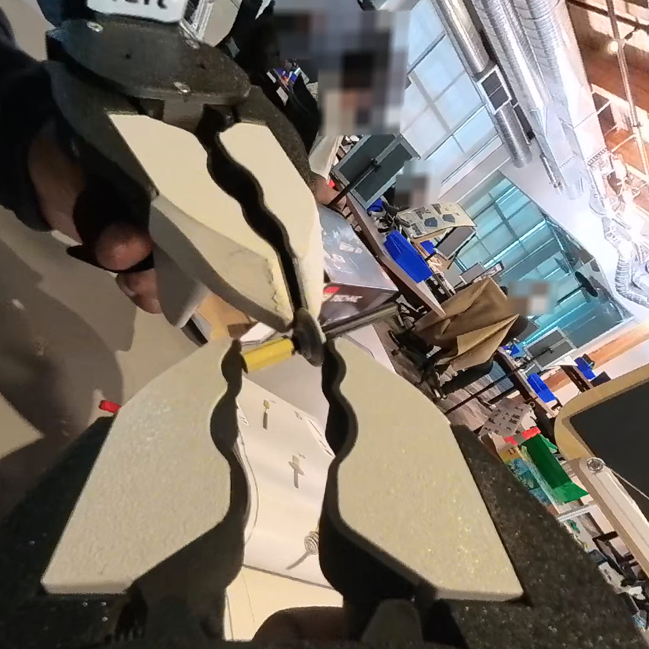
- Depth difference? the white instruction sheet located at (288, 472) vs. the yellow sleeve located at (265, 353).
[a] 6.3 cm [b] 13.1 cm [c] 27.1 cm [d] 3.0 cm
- b
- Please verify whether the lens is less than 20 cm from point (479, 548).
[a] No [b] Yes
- b
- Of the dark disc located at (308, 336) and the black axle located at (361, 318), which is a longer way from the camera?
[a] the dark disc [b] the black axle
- b
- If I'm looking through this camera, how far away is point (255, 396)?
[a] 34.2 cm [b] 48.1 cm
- a
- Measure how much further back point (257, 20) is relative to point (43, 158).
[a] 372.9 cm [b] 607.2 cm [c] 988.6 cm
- a
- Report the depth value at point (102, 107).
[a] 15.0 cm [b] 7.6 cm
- a
